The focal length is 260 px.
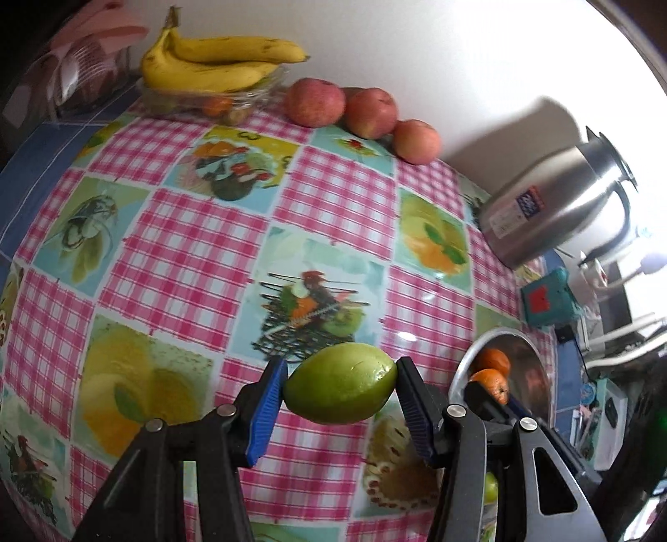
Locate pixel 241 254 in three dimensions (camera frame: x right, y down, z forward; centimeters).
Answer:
(-8.1, -3.3, 20.3)

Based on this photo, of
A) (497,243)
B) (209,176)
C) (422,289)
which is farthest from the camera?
(497,243)

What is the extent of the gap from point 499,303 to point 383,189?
0.221m

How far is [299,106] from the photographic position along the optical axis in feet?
0.830

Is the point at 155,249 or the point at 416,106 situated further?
the point at 416,106

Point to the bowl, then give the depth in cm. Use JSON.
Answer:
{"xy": [538, 363], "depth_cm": 26.1}

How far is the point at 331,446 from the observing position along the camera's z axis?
0.581ft

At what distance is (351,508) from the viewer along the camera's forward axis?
0.528ft

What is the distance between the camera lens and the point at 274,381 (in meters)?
0.096

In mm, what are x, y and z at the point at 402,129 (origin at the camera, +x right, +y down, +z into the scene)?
(91, -232, 299)

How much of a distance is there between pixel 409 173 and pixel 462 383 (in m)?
0.283

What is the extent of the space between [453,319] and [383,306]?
92mm

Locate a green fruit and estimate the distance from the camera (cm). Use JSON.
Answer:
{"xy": [340, 390], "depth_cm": 10.1}

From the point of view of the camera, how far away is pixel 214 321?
179 millimetres

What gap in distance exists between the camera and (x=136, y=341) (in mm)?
148

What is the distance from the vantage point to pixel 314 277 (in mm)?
221

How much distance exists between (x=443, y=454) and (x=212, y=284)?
0.625 ft

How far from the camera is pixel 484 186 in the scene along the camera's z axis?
40.6 centimetres

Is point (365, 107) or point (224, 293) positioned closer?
point (224, 293)

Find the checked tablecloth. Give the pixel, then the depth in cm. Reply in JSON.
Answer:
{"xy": [200, 250], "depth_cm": 19.1}
